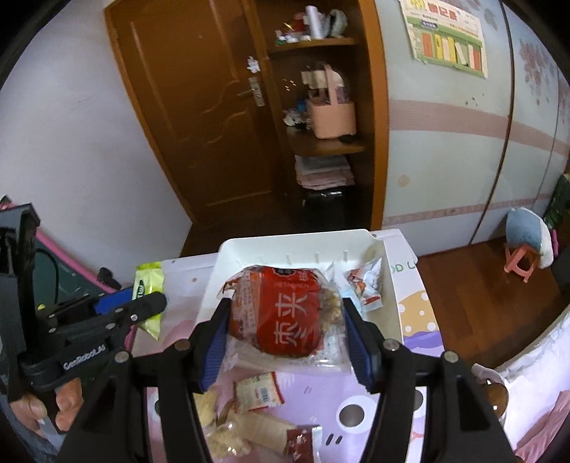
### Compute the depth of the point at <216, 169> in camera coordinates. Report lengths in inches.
55.4 in.

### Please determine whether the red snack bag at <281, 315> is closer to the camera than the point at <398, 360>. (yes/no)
No.

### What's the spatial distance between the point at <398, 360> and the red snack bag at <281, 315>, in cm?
5.3 cm.

